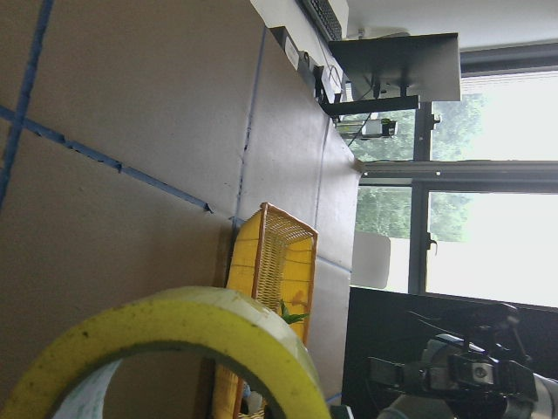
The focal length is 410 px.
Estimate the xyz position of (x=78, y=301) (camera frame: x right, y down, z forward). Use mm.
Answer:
(-220, 98, 443)

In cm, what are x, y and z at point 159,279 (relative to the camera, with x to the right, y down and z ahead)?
(-16.5, 9.3, 55.7)

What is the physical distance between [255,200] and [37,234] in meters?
0.45

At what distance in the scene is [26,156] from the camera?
0.39 meters

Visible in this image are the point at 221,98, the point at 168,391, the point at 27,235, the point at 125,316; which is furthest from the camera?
the point at 221,98

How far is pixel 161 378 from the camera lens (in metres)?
0.58

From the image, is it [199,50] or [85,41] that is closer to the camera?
[85,41]

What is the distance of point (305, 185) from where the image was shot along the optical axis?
41.36 inches

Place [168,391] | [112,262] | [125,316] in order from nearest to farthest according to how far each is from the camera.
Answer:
1. [125,316]
2. [112,262]
3. [168,391]

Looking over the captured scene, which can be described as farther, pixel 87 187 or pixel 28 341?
pixel 87 187

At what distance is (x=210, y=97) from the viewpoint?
2.143ft

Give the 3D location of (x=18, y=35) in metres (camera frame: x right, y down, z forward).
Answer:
(-0.242, -0.164, 0.373)

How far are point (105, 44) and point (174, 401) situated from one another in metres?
0.49

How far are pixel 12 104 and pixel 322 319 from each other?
3.207 ft

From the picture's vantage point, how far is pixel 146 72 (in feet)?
1.71

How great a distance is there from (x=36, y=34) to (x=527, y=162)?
137.4 cm

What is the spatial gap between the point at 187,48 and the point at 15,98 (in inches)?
11.11

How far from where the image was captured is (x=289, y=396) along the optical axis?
0.13 meters

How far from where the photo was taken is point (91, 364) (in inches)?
5.36

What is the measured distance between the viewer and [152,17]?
527mm

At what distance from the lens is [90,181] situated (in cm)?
45.2

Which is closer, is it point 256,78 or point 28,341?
point 28,341

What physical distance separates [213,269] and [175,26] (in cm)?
37.3
